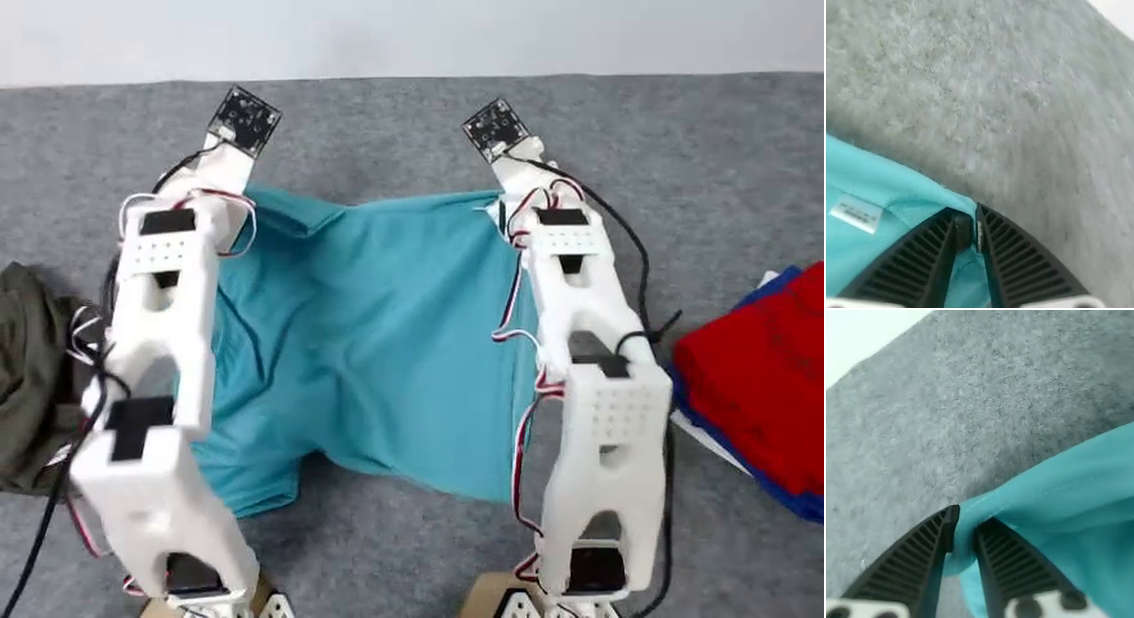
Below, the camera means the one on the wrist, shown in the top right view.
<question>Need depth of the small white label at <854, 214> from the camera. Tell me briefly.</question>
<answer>Around 12.2 cm.</answer>
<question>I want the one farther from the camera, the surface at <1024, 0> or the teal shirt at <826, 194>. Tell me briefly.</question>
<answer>The surface at <1024, 0> is farther.</answer>
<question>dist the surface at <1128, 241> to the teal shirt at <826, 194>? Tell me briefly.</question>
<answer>That's roughly 16.3 cm.</answer>
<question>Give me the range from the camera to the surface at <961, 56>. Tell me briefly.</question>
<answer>About 16.9 cm from the camera.</answer>
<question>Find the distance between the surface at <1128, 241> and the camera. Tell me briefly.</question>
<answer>Approximately 18.2 cm.</answer>
